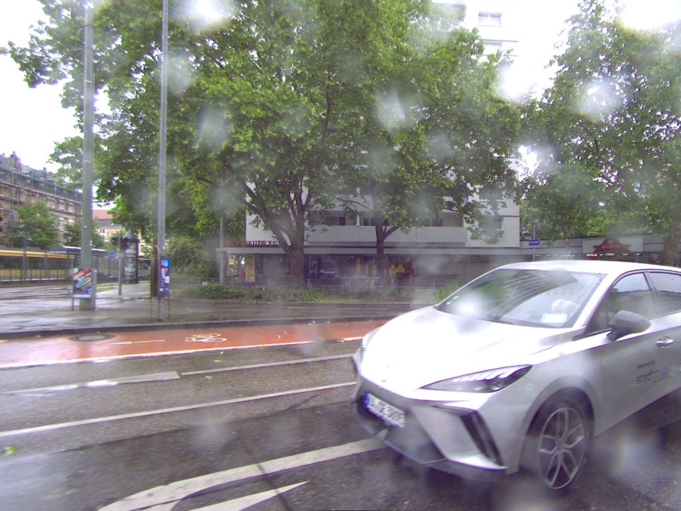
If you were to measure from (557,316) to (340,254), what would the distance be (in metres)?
42.2

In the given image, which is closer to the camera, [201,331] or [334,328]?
[201,331]

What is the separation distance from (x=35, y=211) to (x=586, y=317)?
84148 millimetres

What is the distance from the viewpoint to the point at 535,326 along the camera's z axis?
312 cm

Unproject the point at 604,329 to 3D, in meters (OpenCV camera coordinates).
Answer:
(1.97, 0.53, 3.05)

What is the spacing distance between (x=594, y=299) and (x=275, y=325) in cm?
845

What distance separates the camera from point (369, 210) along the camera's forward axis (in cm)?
3984

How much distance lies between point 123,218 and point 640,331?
2178 inches

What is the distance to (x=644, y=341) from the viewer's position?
323 cm

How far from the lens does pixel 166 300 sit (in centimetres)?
1050

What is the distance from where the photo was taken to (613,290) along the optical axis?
3486 millimetres

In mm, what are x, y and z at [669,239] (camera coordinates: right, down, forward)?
(22123, -1019, 27251)

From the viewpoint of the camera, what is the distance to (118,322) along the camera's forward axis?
9.51 m

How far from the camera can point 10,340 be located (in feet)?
27.2

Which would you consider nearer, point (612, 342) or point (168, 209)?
point (612, 342)

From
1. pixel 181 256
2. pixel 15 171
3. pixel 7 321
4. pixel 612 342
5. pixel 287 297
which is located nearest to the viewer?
pixel 612 342

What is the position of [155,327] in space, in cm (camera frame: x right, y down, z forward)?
(-416, 155, 960)

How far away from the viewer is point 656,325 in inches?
135

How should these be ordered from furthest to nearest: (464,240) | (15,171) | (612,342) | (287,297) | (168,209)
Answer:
(15,171)
(168,209)
(464,240)
(287,297)
(612,342)

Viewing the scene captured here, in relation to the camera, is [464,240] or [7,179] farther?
[7,179]

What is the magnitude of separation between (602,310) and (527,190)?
87.2ft

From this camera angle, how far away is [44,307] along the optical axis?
44.7 feet

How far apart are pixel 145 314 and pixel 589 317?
37.0 ft
